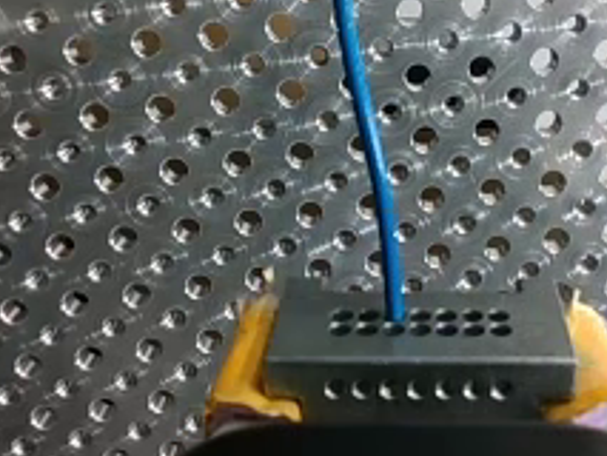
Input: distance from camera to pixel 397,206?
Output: 27.9 cm
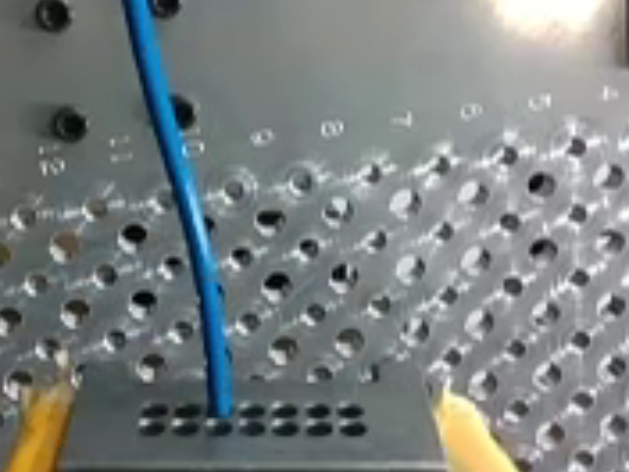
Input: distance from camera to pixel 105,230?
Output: 30.6 cm
